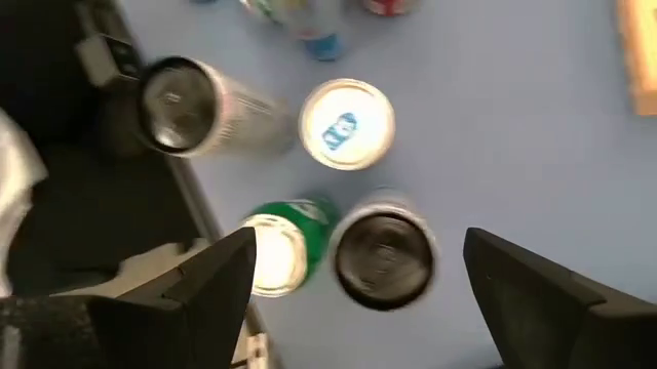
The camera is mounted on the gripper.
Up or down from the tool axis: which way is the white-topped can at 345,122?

Up.

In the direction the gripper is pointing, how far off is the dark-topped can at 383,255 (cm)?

Approx. 5.3 centimeters.

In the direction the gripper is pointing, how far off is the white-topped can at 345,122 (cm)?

Approx. 9.7 centimeters.

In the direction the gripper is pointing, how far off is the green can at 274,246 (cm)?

Approx. 8.8 centimeters.

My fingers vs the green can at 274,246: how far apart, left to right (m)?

Left 0.047 meters.

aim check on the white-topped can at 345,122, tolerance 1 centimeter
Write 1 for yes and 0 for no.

0

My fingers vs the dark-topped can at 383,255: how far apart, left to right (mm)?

Right 16 millimeters.

